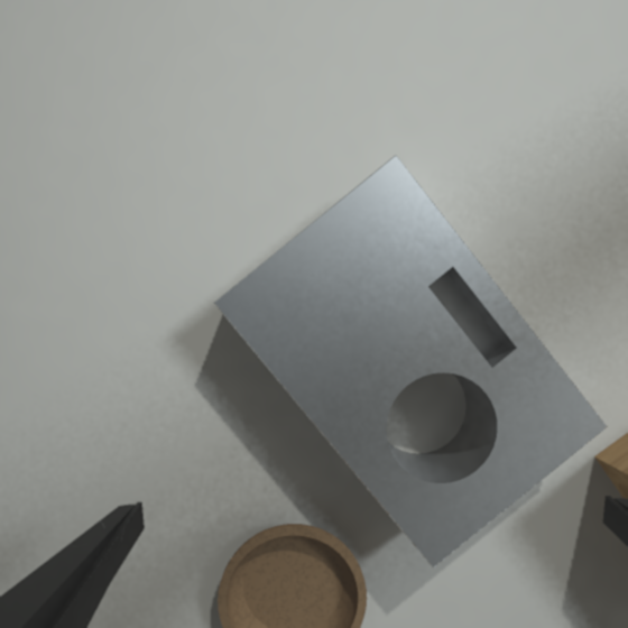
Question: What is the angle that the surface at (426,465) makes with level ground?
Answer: ~90°.

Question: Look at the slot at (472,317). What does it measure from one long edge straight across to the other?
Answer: ~0.012 metres.

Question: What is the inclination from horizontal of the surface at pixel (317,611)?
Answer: ~0°.

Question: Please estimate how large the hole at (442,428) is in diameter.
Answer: ~0.042 metres.

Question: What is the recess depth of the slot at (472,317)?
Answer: ~0.011 metres.

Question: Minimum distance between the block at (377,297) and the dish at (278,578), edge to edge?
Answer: ~0.025 metres.

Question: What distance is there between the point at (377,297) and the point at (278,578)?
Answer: ~0.131 metres.

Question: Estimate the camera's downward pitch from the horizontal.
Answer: ~87°.

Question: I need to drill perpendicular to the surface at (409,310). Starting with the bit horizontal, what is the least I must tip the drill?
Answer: ~90°.

